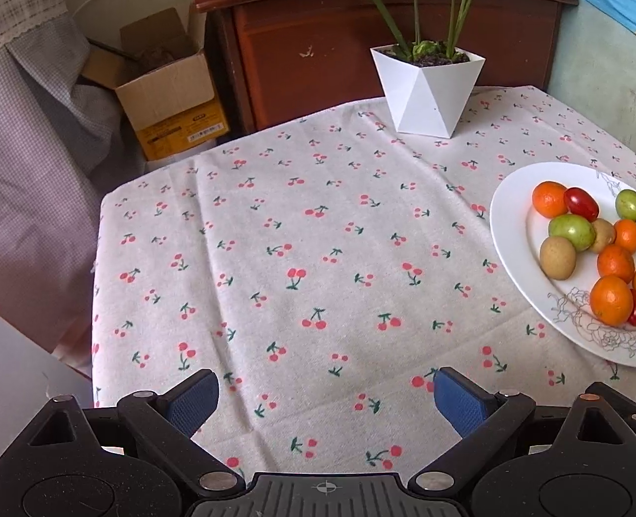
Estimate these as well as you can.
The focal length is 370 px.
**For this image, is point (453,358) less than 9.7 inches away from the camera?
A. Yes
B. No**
A

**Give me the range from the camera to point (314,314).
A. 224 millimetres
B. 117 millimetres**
A

